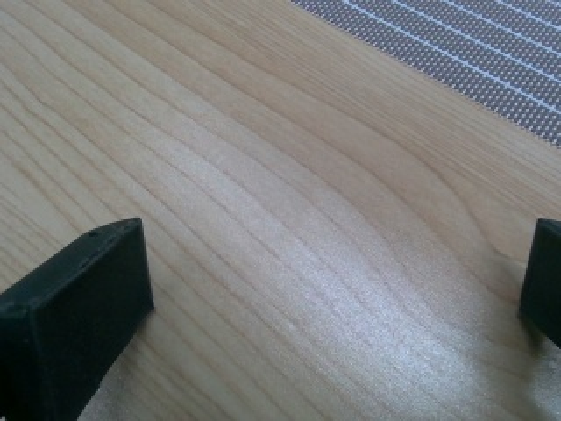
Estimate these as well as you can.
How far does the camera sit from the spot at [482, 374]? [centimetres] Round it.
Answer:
9 cm.
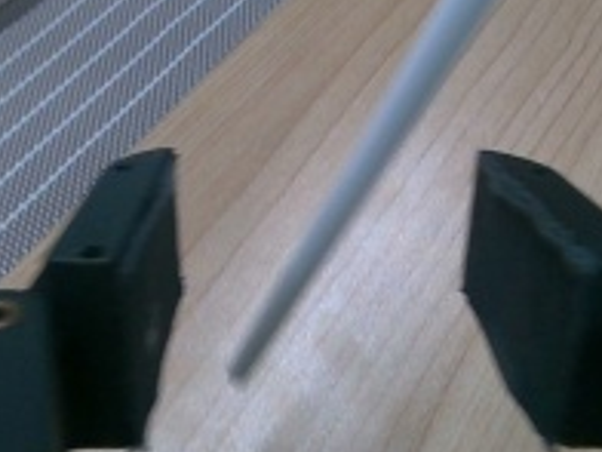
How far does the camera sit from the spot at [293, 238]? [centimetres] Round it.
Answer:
18 cm.
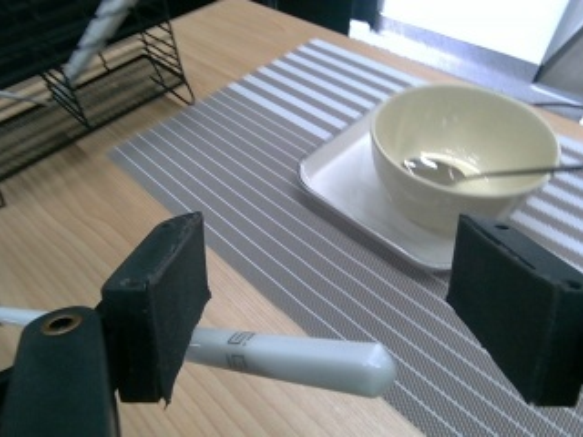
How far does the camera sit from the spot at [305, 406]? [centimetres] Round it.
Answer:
22 cm.
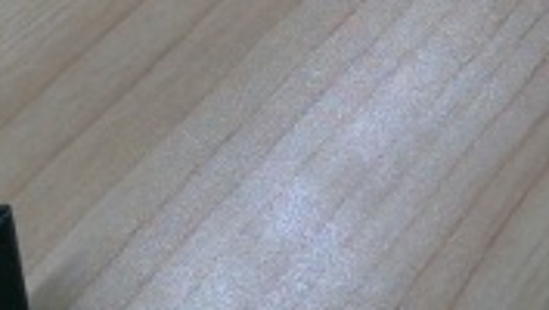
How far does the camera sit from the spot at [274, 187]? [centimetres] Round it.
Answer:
11 cm.
